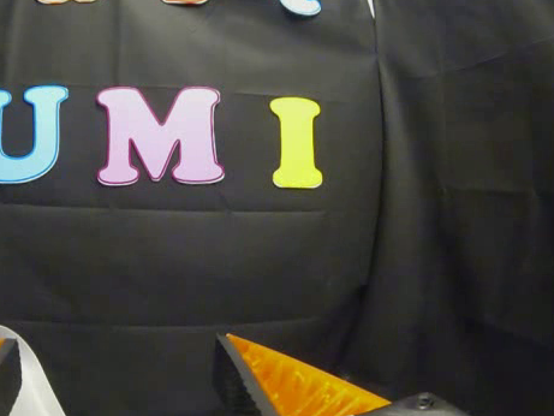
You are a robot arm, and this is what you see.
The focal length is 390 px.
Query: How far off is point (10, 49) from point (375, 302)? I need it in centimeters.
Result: 143.3 cm
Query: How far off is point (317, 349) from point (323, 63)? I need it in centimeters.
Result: 106.4 cm
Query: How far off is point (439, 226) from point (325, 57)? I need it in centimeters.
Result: 73.3 cm
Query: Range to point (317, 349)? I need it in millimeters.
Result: 1208 mm
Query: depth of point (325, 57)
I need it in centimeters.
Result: 128.9 cm
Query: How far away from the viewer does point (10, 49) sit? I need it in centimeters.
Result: 86.4 cm
